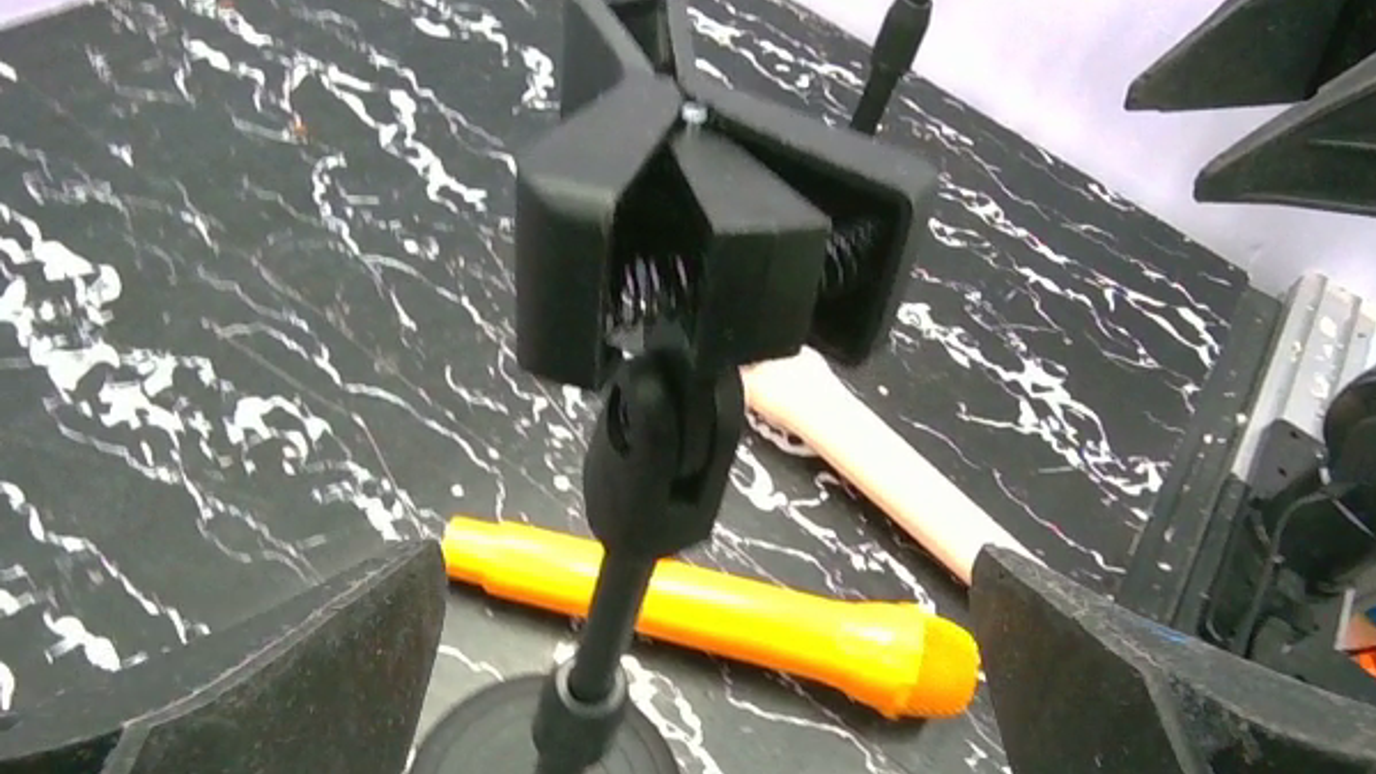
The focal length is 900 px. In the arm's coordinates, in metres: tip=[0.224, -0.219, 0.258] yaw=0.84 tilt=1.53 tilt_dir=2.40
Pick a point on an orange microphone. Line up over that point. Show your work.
Orange microphone: pixel (897, 655)
Going straight down, the gripper lands at: (706, 565)
Offset right in the picture ≈ 0.127 m
Offset up in the picture ≈ 0.084 m (measured in the arm's xy plane; from this camera angle, the point appears below the landing spot)
Picture right, in the arm's axes = (cos(yaw), sin(yaw)) = (cos(0.84), sin(0.84)) = (0.667, 0.745)
Picture up, in the arm's axes = (-sin(yaw), cos(yaw)) = (-0.745, 0.667)
Move = offset right * picture right + offset up * picture up = 0.127 * (0.667, 0.745) + 0.084 * (-0.745, 0.667) = (0.022, 0.151) m
Target = tip + move = (0.224, -0.219) + (0.022, 0.151) = (0.246, -0.068) m
Distance to move = sqrt(0.022^2 + 0.151^2) = 0.153 m
Lined up to begin with (within 0.02 m)? 0.153 >= 0.02, so no
